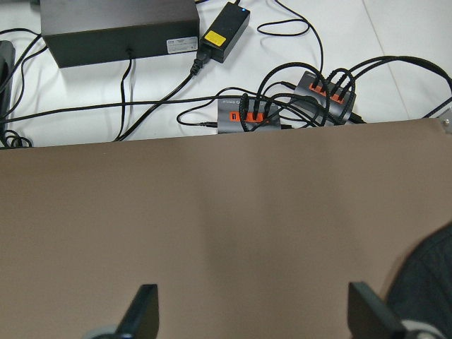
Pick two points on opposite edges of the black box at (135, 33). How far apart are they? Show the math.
Physical span ≈ 20.9 cm
Edge pixels: (42, 33), (198, 33)
Apparent span = 198 - 42 = 156 px
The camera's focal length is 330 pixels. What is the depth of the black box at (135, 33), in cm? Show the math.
Distance = focal length × physical span / apparent span = 330 × 20.9 / 156 = 44.2 cm
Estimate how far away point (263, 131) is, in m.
0.408
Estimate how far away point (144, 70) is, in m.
0.497
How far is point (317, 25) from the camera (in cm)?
58.4
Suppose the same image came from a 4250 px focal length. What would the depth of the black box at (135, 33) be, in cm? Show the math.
Distance = focal length × physical span / apparent span = 4250 × 20.9 / 156 = 569.4 cm
